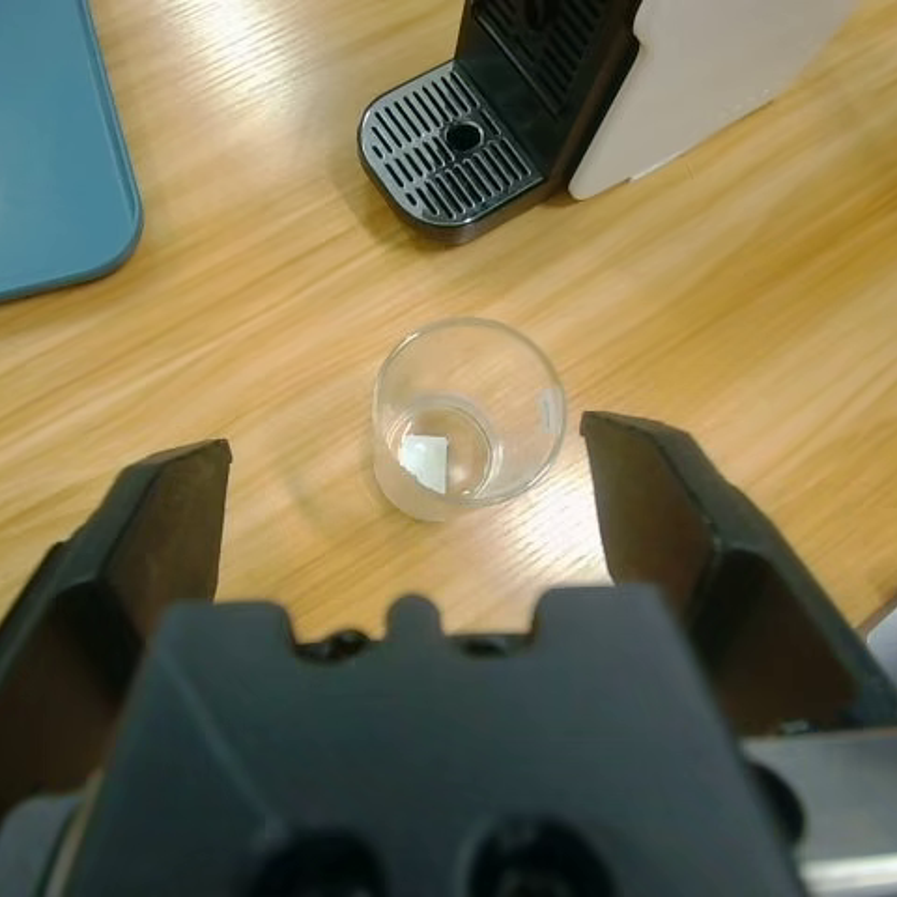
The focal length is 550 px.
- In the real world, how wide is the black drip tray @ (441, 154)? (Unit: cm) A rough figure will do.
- 7cm
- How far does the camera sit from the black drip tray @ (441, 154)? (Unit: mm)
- 284mm
